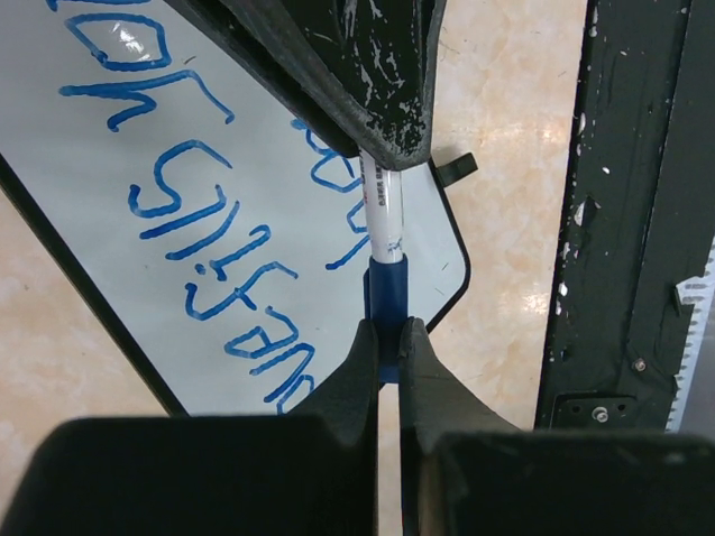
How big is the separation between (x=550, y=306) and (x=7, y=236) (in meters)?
0.41

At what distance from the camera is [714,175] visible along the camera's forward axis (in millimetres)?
333

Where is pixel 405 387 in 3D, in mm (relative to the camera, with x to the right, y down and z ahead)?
(9, 23, 92)

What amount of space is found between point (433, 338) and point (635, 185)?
19.0 cm

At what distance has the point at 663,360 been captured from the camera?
38.5 centimetres

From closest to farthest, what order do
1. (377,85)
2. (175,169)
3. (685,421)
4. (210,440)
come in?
(210,440)
(377,85)
(175,169)
(685,421)

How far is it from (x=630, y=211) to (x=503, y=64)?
0.474 ft

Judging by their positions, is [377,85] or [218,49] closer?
[377,85]

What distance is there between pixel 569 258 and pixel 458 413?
0.32 meters

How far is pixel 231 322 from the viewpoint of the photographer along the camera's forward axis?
0.718 ft

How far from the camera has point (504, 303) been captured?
1.234ft

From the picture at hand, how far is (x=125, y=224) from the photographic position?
0.19 m

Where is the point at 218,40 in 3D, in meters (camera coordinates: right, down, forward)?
(-0.027, -0.045, 0.097)

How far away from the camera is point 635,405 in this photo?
1.311 feet

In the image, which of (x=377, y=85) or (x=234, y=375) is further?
(x=234, y=375)

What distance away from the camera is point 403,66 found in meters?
0.10

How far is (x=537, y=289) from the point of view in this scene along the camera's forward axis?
1.220ft

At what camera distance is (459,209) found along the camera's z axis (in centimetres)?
35.0

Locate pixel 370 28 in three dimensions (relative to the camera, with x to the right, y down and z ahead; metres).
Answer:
(0.003, -0.047, 0.095)

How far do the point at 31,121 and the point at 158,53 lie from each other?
0.06m

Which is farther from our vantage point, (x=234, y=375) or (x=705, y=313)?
(x=705, y=313)

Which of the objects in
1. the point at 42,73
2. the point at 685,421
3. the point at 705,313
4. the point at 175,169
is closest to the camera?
the point at 42,73

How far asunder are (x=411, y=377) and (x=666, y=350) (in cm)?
38.0
